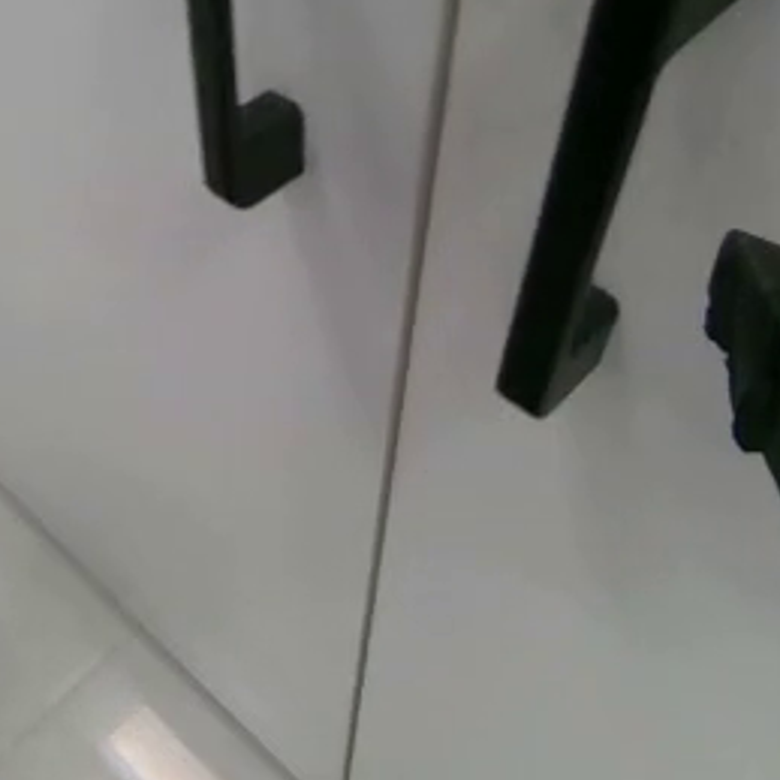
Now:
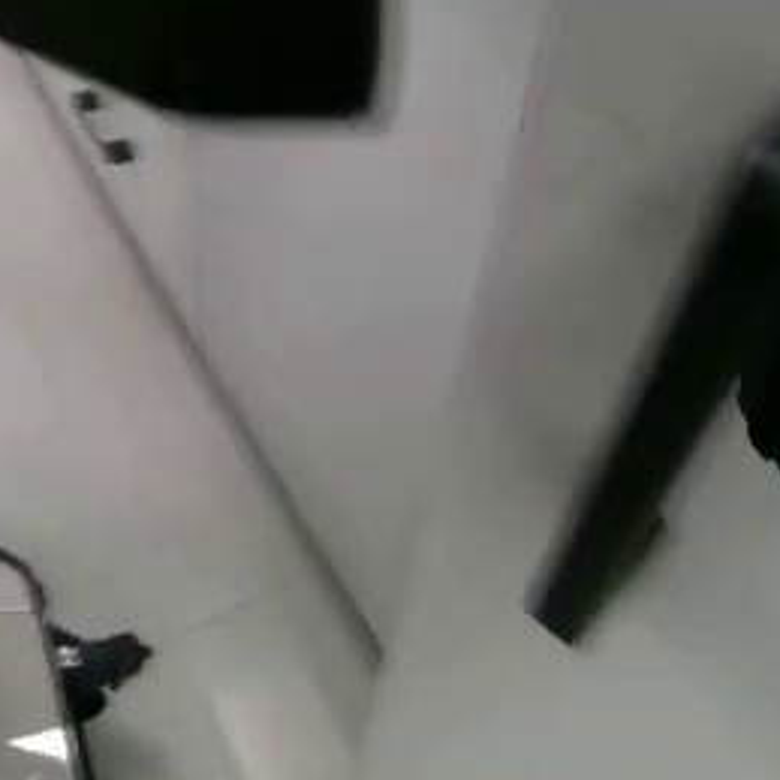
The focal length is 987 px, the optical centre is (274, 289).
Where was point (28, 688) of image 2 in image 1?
out of view
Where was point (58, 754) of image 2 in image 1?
out of view
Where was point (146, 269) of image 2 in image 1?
out of view
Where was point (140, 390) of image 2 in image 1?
out of view
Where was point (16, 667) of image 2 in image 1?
out of view
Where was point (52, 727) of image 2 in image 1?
out of view
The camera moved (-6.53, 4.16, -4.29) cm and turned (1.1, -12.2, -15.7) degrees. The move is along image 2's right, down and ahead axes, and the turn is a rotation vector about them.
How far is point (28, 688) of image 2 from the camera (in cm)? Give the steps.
In image 1: out of view, so can't triangulate
Depth by eye ≈ 51.6 cm
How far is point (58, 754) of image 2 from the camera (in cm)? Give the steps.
In image 1: out of view, so can't triangulate
Depth by eye ≈ 49.7 cm
